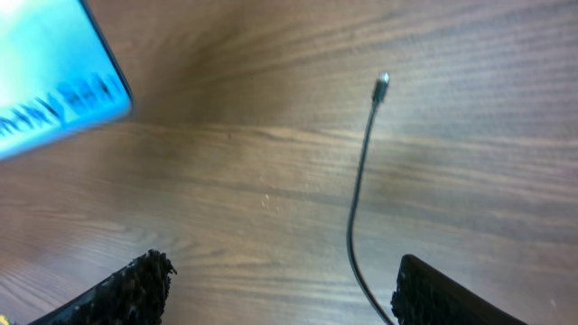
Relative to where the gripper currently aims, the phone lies 0.10 m left and 0.05 m up.
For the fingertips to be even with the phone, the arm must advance 0.06 m.
